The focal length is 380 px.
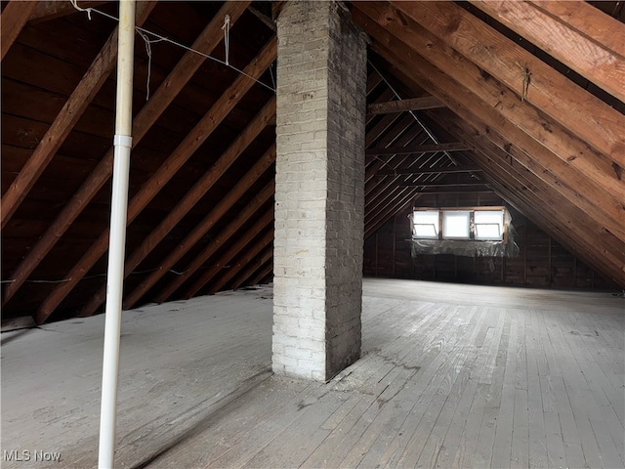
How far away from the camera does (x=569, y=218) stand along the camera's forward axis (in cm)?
451

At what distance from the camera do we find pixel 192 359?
338 centimetres

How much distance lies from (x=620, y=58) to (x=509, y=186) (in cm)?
592

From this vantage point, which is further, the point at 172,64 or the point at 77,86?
the point at 172,64

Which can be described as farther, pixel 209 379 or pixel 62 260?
pixel 62 260

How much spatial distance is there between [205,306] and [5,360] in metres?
2.76

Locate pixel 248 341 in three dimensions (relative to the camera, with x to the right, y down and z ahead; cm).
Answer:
(-66, 111, 398)

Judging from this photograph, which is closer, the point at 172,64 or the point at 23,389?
the point at 23,389

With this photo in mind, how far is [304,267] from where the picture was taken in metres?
2.91

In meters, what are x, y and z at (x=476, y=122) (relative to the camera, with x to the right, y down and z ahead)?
(1.47, -1.00, 3.44)

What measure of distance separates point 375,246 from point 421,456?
10.4 m

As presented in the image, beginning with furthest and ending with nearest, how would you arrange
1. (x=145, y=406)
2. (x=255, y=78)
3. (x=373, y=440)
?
1. (x=255, y=78)
2. (x=145, y=406)
3. (x=373, y=440)

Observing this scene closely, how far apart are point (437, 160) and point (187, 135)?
745cm

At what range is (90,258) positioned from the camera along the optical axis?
419 cm

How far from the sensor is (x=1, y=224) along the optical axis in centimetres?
320

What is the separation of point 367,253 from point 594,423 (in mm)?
9973

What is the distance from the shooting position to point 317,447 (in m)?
1.97

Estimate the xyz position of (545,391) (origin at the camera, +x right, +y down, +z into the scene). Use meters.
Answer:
(1.69, 1.13, 2.78)

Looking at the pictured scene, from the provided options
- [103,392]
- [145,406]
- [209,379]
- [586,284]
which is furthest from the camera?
[586,284]

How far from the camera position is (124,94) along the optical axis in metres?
1.59

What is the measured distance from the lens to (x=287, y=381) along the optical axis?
2.87m

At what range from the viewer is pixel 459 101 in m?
3.02

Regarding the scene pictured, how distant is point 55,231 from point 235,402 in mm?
2506
